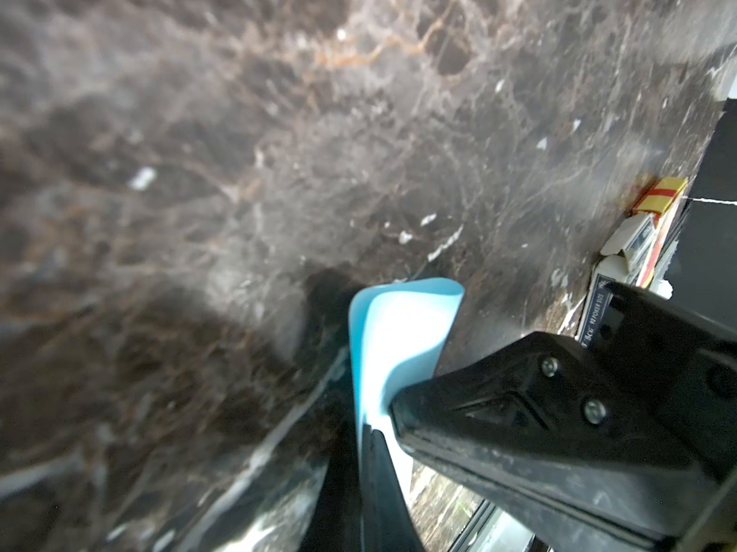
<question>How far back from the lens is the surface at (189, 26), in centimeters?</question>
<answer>approximately 4.1 centimeters</answer>
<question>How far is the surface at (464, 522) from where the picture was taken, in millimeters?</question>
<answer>approximately 235 millimeters</answer>
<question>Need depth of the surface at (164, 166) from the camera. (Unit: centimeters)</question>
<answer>approximately 4.4 centimeters</answer>
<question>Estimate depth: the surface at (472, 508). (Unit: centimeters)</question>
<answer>approximately 23.7 centimeters</answer>
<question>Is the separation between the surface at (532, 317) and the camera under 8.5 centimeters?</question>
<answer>no</answer>
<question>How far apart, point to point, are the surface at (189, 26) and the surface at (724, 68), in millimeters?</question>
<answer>approximately 499 millimeters</answer>
